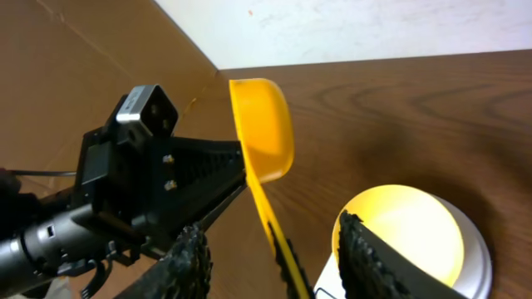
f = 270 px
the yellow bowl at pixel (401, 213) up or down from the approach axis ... Down
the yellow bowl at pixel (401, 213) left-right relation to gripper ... Right
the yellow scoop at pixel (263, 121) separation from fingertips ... 9cm
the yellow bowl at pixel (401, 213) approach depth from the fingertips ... 17cm
